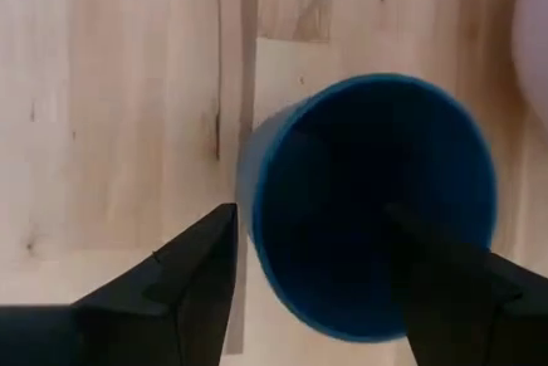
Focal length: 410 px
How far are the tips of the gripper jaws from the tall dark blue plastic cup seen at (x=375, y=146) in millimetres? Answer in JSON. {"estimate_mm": 78}
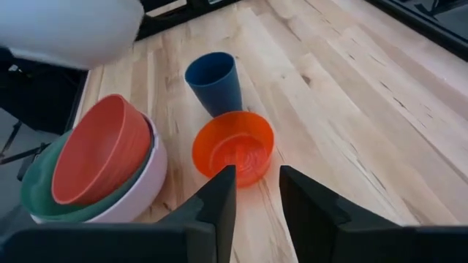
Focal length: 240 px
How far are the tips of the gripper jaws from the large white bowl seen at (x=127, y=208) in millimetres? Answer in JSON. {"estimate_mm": 227}
